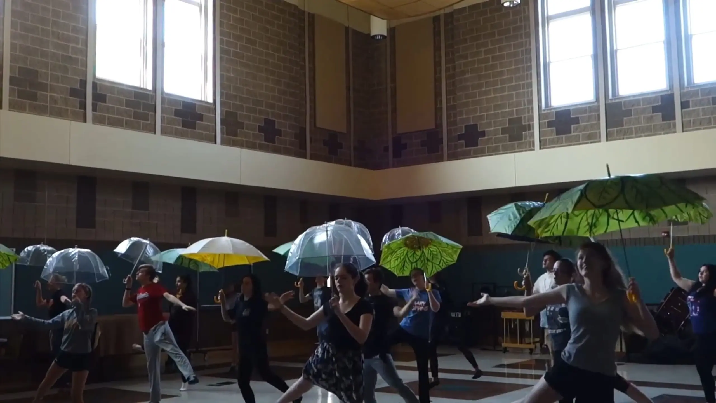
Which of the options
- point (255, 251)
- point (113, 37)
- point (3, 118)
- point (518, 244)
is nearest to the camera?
point (255, 251)

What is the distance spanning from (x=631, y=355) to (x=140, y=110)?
969 cm

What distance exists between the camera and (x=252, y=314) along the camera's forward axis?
741 centimetres

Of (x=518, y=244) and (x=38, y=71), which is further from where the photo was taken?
(x=518, y=244)

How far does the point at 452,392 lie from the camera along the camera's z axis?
964cm

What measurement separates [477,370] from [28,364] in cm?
684

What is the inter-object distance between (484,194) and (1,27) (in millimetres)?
9840

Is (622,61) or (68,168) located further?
(622,61)

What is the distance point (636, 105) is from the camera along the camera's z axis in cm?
1429

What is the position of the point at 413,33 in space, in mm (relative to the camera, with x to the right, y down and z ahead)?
(1269, -3844, 17234)

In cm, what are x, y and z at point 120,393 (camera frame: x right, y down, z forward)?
(-319, 259, 1016)

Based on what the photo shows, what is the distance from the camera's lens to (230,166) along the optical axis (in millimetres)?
14344

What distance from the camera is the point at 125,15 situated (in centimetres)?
1353

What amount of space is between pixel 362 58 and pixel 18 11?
26.6 ft

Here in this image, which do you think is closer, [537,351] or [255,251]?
[255,251]

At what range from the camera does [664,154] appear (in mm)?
13492

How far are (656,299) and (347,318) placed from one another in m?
11.1

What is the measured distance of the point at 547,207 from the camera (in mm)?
4973

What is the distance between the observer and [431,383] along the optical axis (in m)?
9.55

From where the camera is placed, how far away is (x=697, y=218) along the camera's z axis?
17.9 feet

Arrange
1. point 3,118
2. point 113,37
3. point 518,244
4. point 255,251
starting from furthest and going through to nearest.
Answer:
point 518,244 > point 113,37 > point 3,118 > point 255,251

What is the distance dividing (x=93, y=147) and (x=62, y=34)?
1937 mm

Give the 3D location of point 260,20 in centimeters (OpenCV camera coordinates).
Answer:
(-202, -375, 1564)
